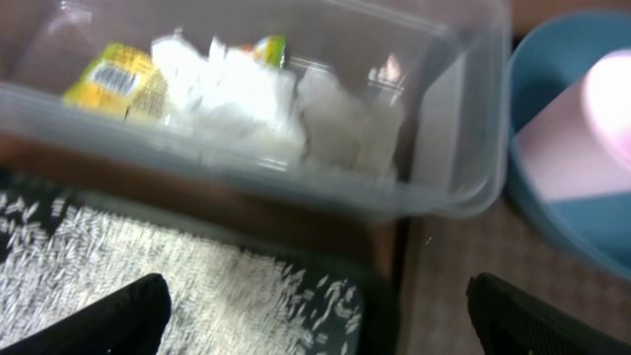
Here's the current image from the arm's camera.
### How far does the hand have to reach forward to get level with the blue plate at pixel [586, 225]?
The blue plate at pixel [586, 225]: 12.6 cm.

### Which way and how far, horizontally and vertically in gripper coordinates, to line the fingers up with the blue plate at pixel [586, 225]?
The gripper should go 20.0 cm to the right and 6.3 cm down.

